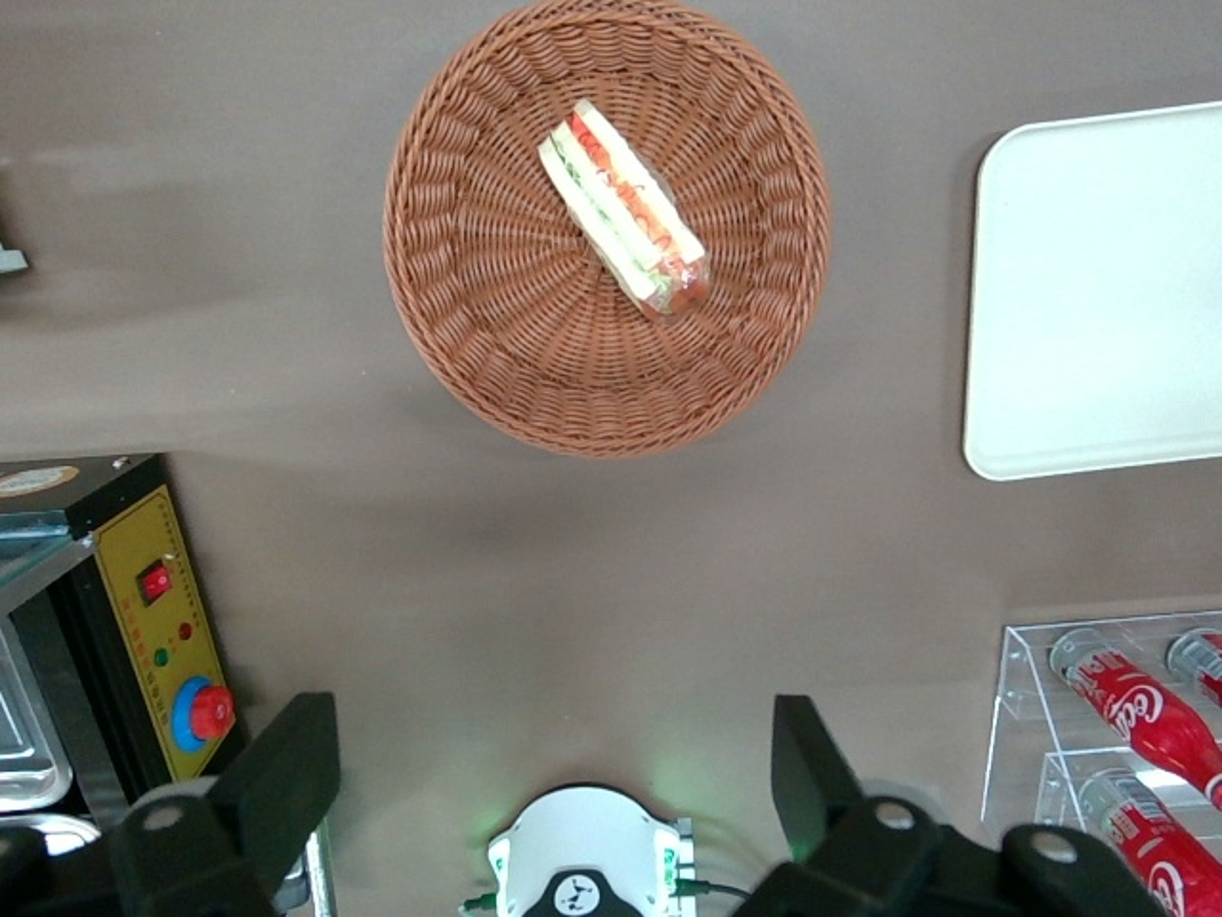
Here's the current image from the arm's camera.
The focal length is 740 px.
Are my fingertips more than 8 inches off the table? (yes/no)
yes

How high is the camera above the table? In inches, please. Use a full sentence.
The camera is 22.1 inches above the table.

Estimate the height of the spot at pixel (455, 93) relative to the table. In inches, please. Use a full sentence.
Relative to the table, the height of the spot at pixel (455, 93) is 2.0 inches.

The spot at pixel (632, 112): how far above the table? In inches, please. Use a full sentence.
Measured up from the table, the spot at pixel (632, 112) is at 0.6 inches.

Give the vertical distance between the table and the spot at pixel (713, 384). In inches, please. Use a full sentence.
The spot at pixel (713, 384) is 1.5 inches above the table.

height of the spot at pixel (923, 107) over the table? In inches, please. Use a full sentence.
Relative to the table, the height of the spot at pixel (923, 107) is 0.0 inches.

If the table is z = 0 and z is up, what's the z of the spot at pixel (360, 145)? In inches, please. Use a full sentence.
Measured up from the table, the spot at pixel (360, 145) is at 0.0 inches.

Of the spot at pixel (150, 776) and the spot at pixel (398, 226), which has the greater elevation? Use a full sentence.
Of the spot at pixel (150, 776) and the spot at pixel (398, 226), the spot at pixel (150, 776) is higher.

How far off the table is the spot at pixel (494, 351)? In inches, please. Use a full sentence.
Relative to the table, the height of the spot at pixel (494, 351) is 0.6 inches.

